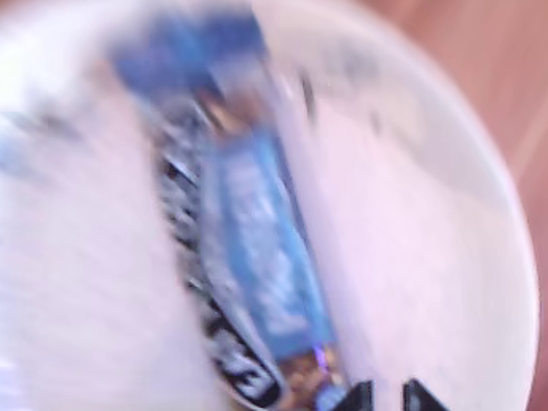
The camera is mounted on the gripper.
**What depth would a depth sensor at the camera report for the spot at pixel 48,349 in centimetres? No need to be exact. Return JSON.**
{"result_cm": 23}

**What depth would a depth sensor at the camera report for the snackbar near 250,231 in centimetres? No need to be exact. Return JSON.**
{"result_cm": 21}

**What depth would a depth sensor at the camera report for the plate near 465,223 in centimetres? No need to be exact. Return JSON.**
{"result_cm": 22}

**What depth would a depth sensor at the camera report for the spot at pixel 40,230 in centimetres? No need to be exact. Return JSON.**
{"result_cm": 23}

**What depth would a depth sensor at the camera report for the spot at pixel 18,354 in centimetres? No need to be exact. Return JSON.**
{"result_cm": 23}

**What depth would a depth sensor at the camera report for the spot at pixel 313,115 in centimetres? No need to be exact. Return JSON.**
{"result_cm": 23}

